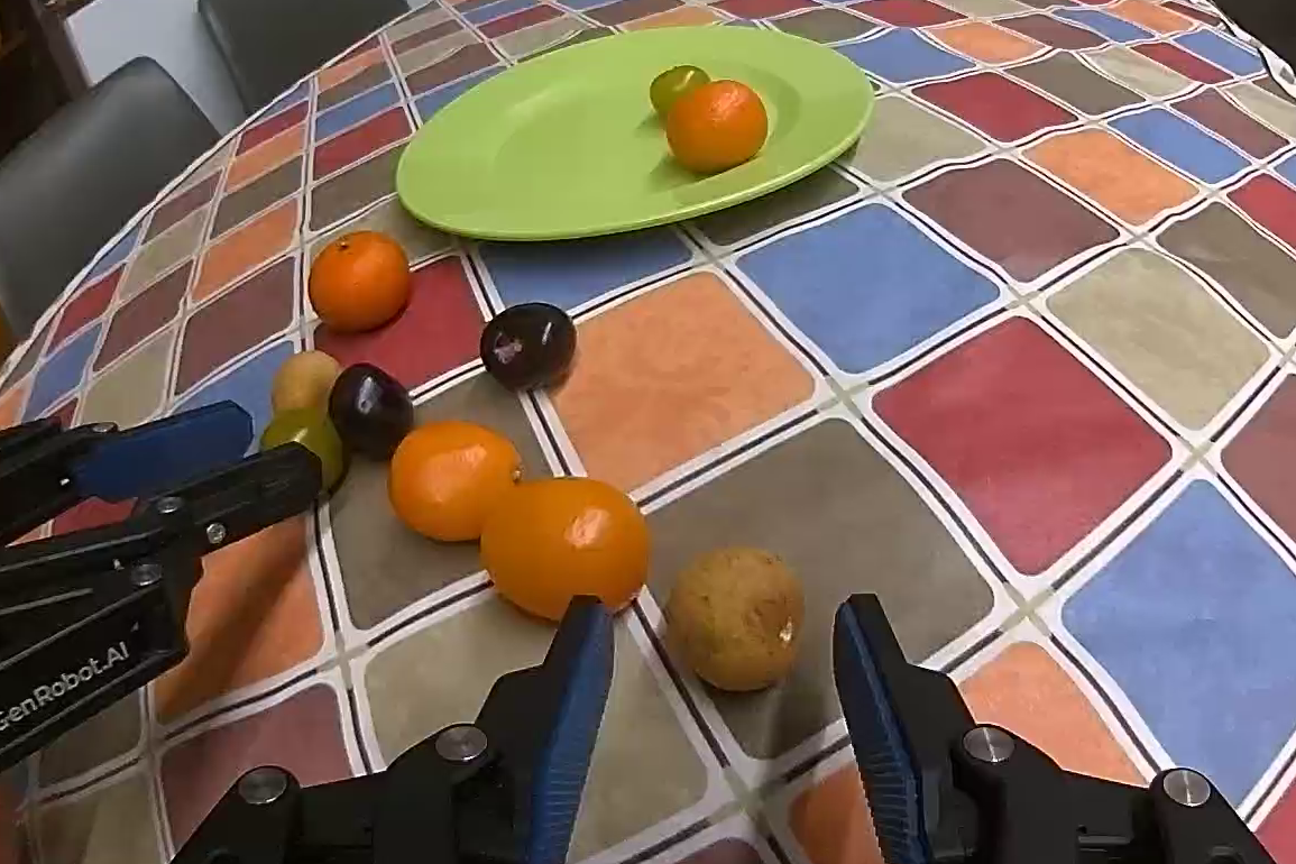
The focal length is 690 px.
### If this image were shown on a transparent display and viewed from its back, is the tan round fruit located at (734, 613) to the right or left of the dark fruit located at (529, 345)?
left

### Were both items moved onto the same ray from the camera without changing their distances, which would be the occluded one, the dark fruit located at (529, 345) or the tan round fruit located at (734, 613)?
the dark fruit

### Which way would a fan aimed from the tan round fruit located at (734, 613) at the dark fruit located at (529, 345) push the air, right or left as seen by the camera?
left

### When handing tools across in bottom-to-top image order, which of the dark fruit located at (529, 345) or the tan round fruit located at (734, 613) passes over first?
the tan round fruit

